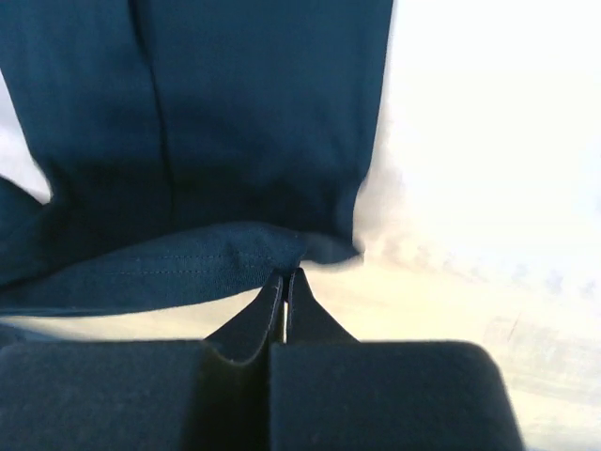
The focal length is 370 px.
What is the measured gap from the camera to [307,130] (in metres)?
0.215

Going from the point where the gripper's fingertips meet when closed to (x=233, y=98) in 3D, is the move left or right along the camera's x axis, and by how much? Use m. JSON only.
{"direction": "left", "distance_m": 0.034}

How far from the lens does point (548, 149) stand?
8.16 inches

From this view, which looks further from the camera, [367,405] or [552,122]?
[552,122]

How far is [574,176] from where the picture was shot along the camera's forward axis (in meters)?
0.212

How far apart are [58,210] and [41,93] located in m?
0.082

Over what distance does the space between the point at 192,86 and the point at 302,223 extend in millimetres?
106

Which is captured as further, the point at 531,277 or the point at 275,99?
the point at 531,277

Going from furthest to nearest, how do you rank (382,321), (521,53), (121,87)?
(382,321) → (121,87) → (521,53)

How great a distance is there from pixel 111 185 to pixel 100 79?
0.237 ft

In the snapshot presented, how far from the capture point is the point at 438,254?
25.4 centimetres

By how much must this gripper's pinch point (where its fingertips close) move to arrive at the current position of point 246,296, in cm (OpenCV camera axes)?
(-4.1, 3.7, 15.6)

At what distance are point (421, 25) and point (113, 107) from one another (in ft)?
0.620

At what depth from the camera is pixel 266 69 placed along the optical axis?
20.3cm

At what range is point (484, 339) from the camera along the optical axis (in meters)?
0.284

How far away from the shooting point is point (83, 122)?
0.799 ft

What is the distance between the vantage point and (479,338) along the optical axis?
0.284 meters

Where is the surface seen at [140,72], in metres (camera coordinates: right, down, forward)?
(-0.097, -0.092, 0.218)

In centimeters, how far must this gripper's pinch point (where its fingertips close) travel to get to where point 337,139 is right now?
10.1

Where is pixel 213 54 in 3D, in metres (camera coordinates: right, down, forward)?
(-0.050, -0.096, 0.204)

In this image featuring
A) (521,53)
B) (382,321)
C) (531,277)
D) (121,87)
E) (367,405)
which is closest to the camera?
(367,405)

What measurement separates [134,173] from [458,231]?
22.3cm

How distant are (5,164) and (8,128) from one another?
34 mm

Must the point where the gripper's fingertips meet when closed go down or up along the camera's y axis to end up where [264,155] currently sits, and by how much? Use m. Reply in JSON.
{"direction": "up", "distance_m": 0.064}

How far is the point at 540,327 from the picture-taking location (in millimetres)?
268

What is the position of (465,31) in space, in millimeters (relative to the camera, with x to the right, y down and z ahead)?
(83, -100, 187)
